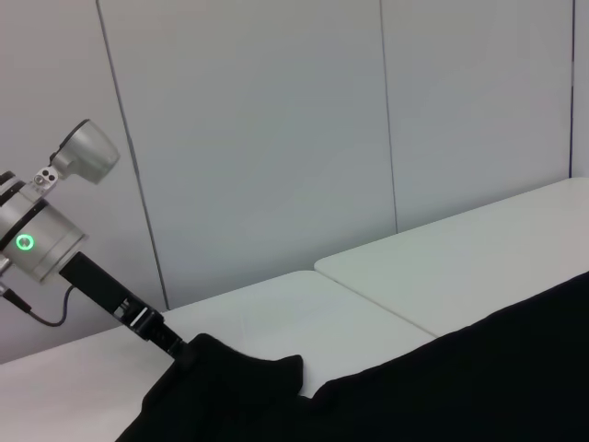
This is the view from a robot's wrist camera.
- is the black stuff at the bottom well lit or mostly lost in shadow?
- mostly lost in shadow
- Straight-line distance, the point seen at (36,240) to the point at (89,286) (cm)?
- 5.7 centimeters
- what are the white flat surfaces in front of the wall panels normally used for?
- putting things on or working at
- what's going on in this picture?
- a silver robot arm with a black gripper reaches in from the left over black material on white tables, with pale panels behind.
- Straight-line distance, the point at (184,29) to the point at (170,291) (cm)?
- 33.9 centimeters
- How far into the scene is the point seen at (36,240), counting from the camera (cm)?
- 44.1 centimeters
